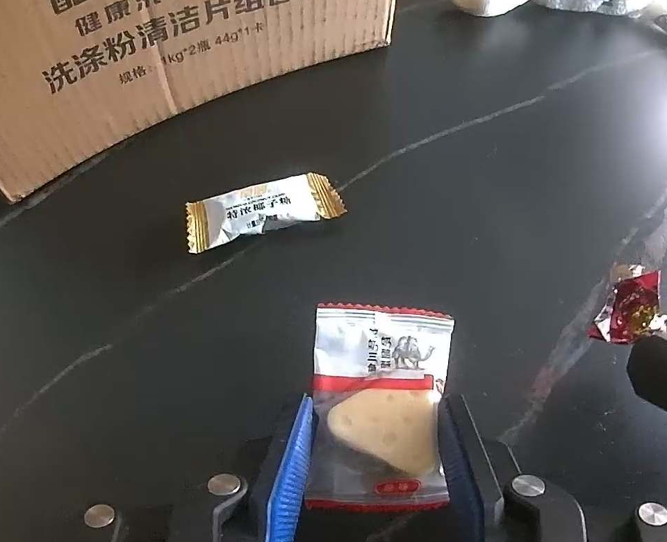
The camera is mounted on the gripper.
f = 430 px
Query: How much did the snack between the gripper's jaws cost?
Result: I can't tell the price of that snack from the photo.
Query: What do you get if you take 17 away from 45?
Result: Taking 17 away from 45 leaves 28.
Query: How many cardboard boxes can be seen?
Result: Just one
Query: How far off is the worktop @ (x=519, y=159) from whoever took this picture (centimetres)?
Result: Approx. 18.0 centimeters
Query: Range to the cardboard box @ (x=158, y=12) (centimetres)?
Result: Approx. 14.8 centimeters
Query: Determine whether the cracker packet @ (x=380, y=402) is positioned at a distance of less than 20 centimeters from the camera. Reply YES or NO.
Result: YES
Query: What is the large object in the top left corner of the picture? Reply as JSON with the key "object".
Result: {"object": "cardboard box"}
